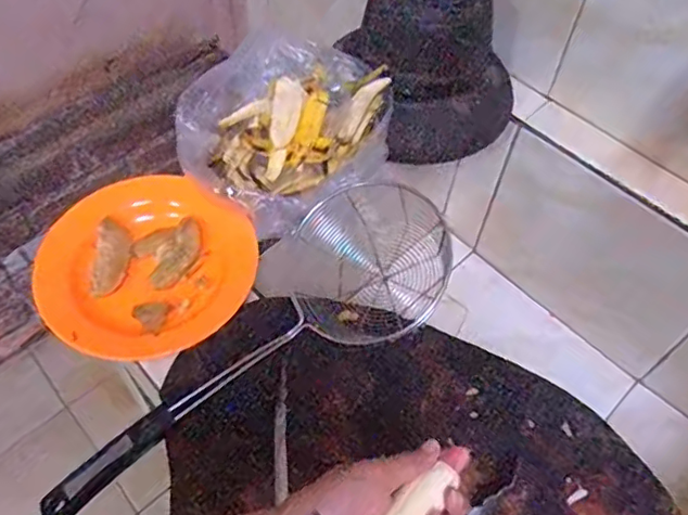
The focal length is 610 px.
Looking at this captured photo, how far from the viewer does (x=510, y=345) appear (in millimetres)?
920

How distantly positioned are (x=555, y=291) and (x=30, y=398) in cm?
108.3

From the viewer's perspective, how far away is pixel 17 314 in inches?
50.54

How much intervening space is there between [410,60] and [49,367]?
3.502 ft

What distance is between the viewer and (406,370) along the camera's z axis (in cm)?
54.7

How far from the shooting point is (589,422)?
1.729ft

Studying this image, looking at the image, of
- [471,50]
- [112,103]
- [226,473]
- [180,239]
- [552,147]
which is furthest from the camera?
[112,103]

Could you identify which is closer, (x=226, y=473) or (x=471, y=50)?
(x=226, y=473)

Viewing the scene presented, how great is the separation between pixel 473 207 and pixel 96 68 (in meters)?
0.75

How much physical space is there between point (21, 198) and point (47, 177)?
0.204 ft

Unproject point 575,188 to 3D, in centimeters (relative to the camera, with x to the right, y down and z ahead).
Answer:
(29.6, -9.0, 79.6)

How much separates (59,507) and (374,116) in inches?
18.47

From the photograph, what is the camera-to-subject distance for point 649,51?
0.67 meters

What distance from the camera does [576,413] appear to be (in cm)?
53.3

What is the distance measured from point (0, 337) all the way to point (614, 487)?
1238mm

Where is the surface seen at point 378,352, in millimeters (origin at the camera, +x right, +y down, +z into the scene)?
(30, 85, 550)

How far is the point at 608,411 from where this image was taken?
33.69 inches

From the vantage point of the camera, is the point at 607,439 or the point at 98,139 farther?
the point at 98,139

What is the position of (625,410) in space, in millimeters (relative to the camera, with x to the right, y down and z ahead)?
(379, 206, 855)

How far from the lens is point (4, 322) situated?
127.2 cm

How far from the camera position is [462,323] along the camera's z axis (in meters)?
0.93

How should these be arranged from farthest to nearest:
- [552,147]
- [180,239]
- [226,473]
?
1. [552,147]
2. [180,239]
3. [226,473]

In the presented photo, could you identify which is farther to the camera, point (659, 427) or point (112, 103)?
point (112, 103)
